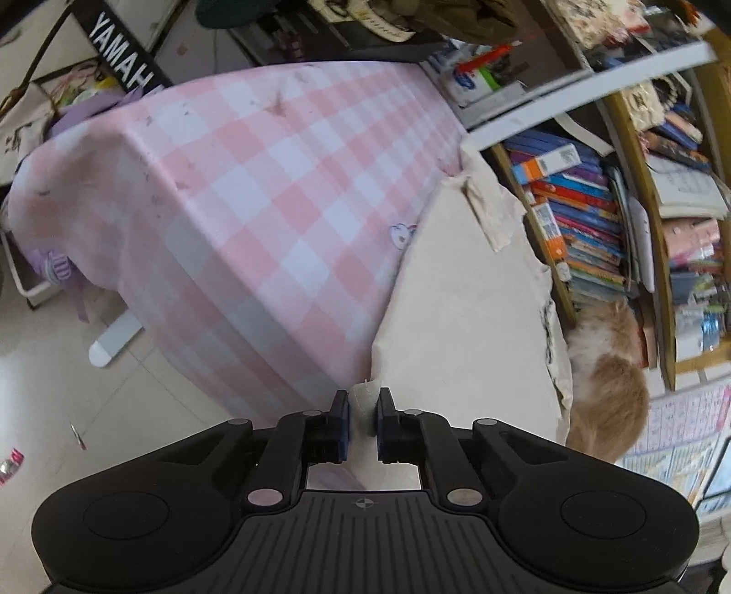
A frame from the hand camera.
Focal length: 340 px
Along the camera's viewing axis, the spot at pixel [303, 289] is 0.17 meters out.
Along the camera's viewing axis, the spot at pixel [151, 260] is 0.16 meters out.
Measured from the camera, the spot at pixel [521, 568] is 0.04 meters away.
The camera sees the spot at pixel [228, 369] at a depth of 0.20 meters.
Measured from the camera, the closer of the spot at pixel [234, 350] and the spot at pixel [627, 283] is the spot at pixel [234, 350].
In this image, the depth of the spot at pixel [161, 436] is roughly 0.66 meters.
